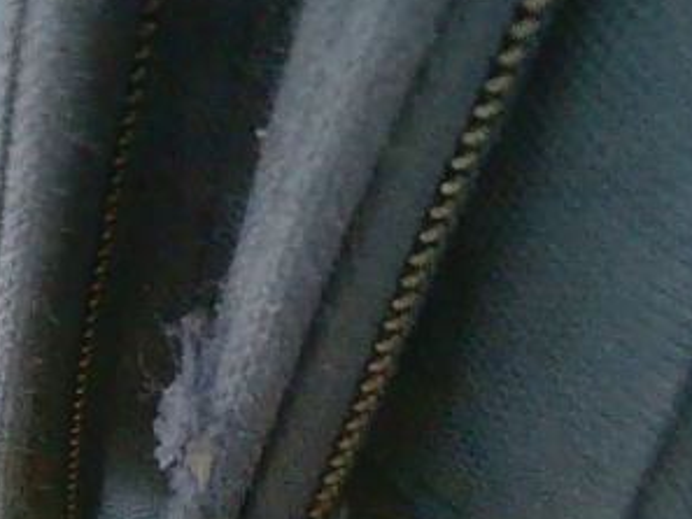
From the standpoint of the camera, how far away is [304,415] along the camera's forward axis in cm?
6.9

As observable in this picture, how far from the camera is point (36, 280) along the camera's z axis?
0.074 m

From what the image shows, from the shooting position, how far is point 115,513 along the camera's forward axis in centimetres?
8.5

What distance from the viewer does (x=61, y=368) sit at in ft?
0.258

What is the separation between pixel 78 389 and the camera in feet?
0.264

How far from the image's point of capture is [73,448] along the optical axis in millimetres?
83

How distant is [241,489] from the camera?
68mm

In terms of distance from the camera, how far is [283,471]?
2.73 inches
